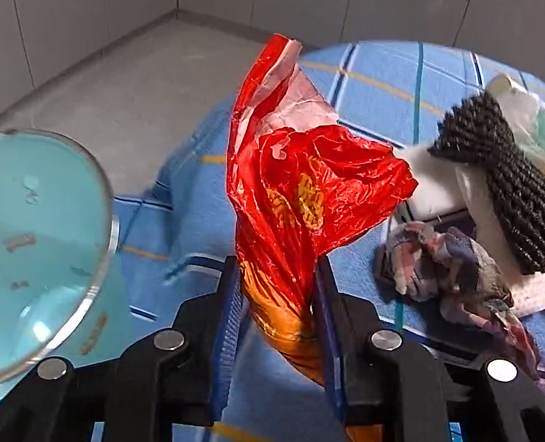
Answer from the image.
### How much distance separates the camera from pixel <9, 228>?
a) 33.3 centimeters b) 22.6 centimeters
a)

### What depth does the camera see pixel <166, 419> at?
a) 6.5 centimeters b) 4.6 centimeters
a)

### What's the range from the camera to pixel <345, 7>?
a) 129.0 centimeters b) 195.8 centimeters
a)

